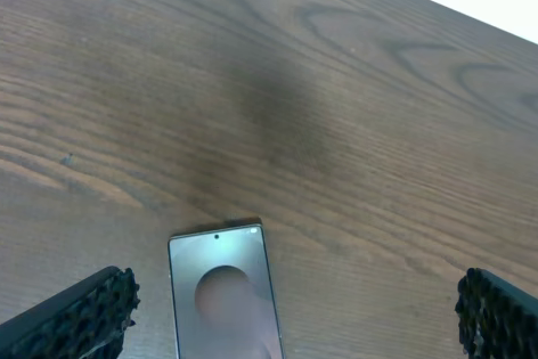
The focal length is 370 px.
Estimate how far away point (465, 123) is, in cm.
43.0
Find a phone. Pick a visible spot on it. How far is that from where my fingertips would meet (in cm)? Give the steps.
Where the fingertips would meet: pixel (294, 289), depth: about 9.5 cm
Phone: pixel (225, 313), depth: about 28.2 cm
Ahead = object depth - fingertip depth = 28.2 - 9.5 = 18.7 cm
Right of the fingertips: about -5.5 cm
Down from the fingertips: about 8.5 cm
Total distance = sqrt(ahead^2 + right^2 + down^2) = sqrt(18.7^2 + (-5.5)^2 + 8.5^2) = 21.3 cm
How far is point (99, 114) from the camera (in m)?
0.313
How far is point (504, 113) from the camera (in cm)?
45.5
